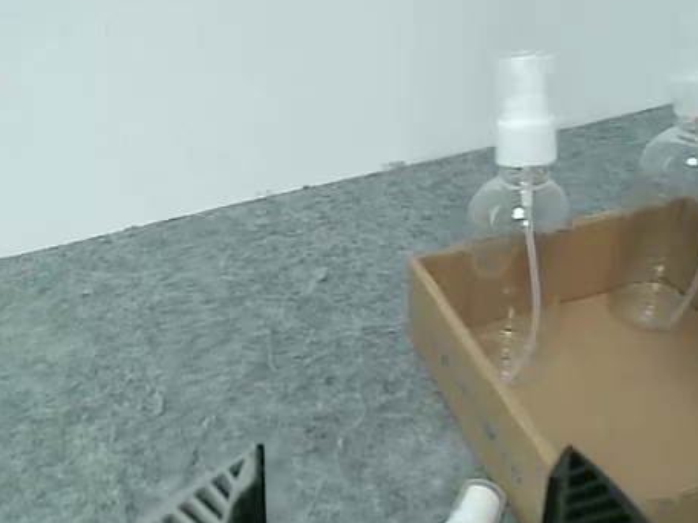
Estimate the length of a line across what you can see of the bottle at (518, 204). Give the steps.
Actual size ≈ 13.4 cm
Edges: (518, 55), (518, 378)
Size in pixels = 378 - 55 = 323 px
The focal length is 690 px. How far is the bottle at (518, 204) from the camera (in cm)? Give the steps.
Depth = focal length · actual size / size in pixels = 690 · 13.4 / 323 = 28.6 cm
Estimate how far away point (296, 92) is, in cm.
43.6
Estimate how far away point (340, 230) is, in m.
0.411
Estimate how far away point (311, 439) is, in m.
0.290
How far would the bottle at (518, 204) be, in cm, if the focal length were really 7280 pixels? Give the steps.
Depth = focal length · actual size / size in pixels = 7280 · 13.4 / 323 = 302.0 cm
